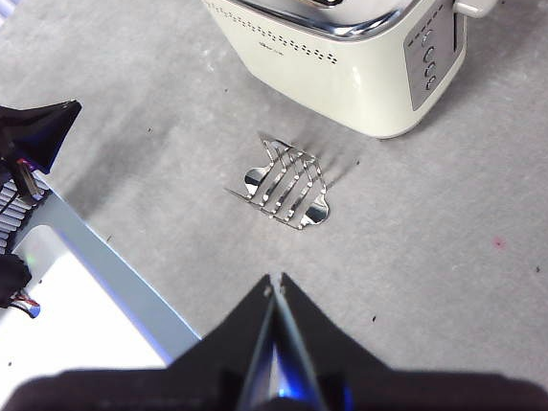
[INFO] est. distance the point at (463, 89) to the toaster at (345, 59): 18 cm
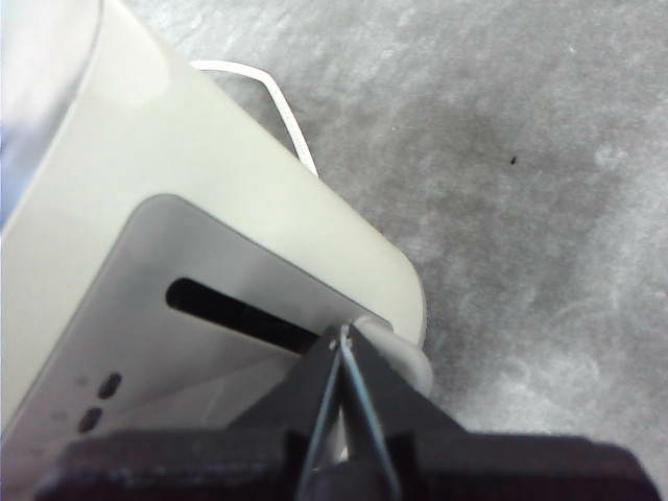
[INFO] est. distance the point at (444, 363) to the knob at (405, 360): 5 cm
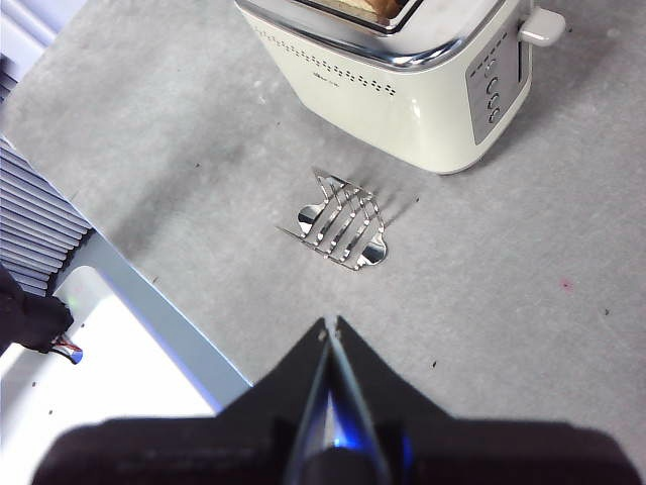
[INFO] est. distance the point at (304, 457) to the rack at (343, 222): 42 cm
